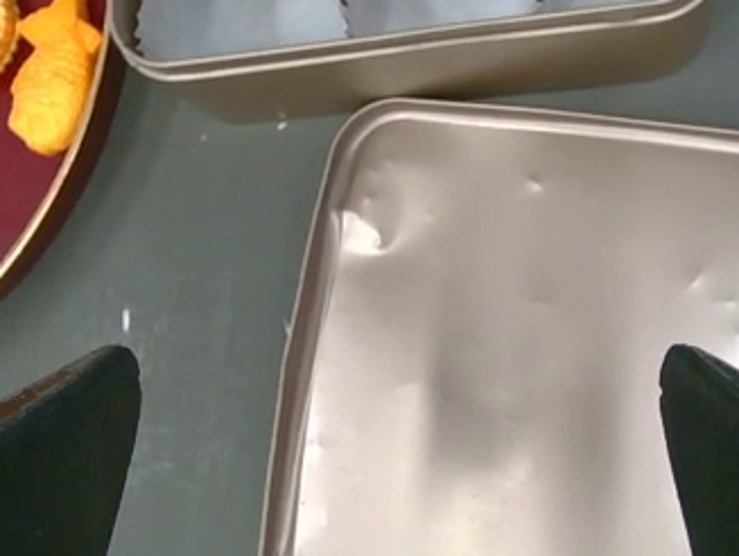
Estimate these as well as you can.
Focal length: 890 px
Prompt: Is point (337, 73) nearer the camera than point (272, 197), or is it the reverse?
Response: point (337, 73)

Prompt: Which object, the cup-lined tin at (421, 71) or point (3, 80), has more distance to the camera?
Response: point (3, 80)

Prompt: I'd like the distance from the camera to point (380, 154).
Response: 12 in

Prompt: For this image, determine the depth of point (403, 157).
Response: 12 in

Prompt: How far away from the viewer does point (410, 96) sit?
Response: 12 in

